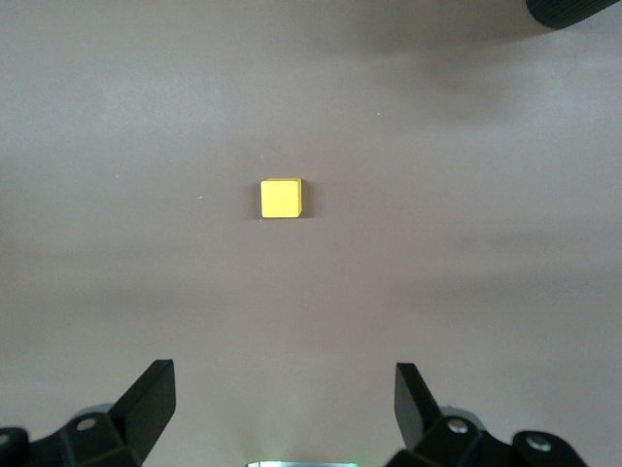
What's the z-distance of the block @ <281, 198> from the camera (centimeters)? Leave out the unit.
50.5
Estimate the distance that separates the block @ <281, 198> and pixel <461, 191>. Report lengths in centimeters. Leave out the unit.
25.5
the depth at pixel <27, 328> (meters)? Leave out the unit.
0.632
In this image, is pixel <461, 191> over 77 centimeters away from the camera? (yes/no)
no
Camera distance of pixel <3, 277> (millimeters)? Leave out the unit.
613
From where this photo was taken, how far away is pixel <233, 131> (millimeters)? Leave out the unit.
536
